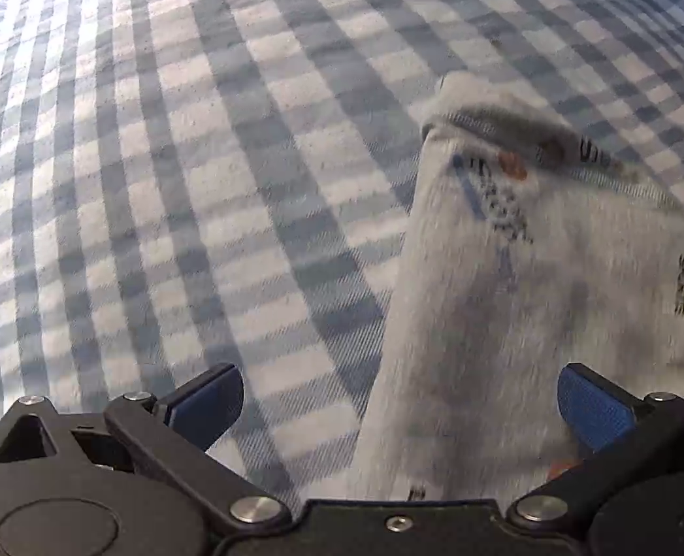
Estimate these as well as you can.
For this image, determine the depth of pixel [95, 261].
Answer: 21.4 cm.
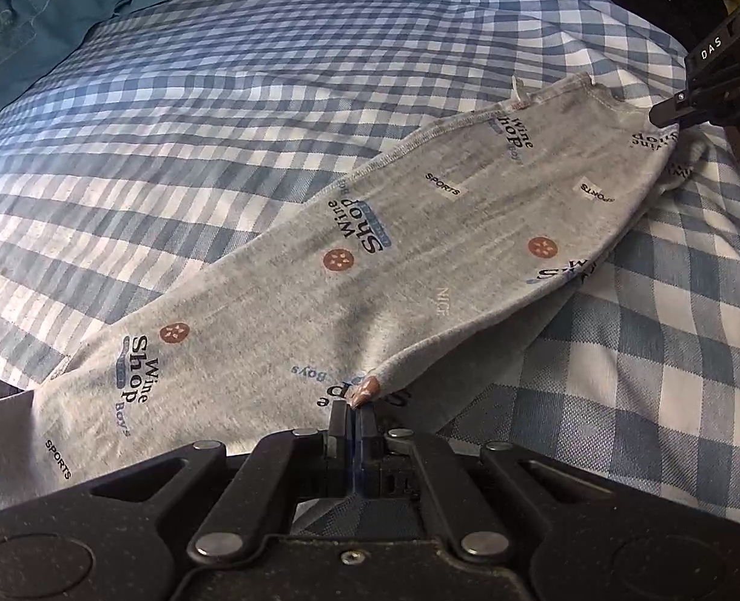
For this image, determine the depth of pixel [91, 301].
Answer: 27.5 cm.
